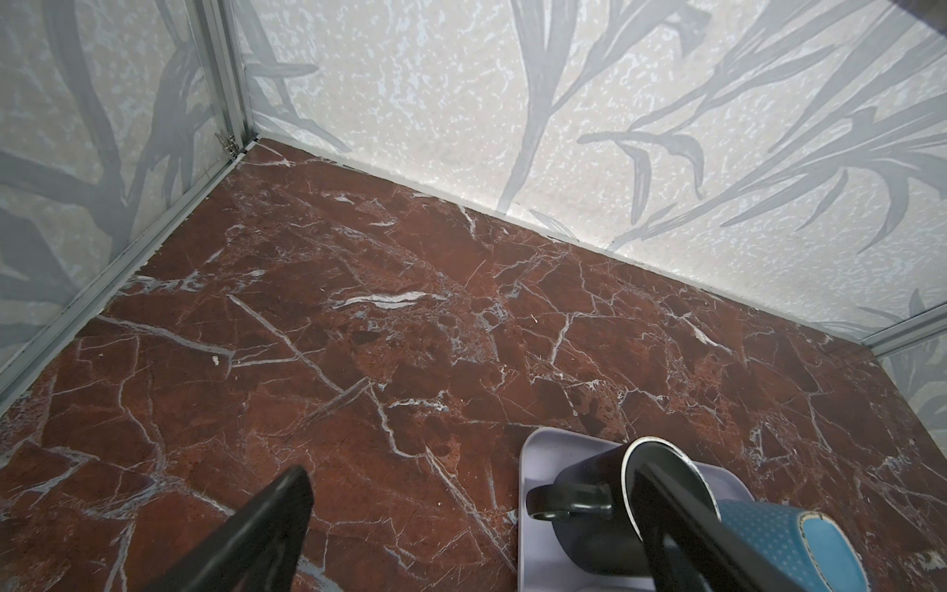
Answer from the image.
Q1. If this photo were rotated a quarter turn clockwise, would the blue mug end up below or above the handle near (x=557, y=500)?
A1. below

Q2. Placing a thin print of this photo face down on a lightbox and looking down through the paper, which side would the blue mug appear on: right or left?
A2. left

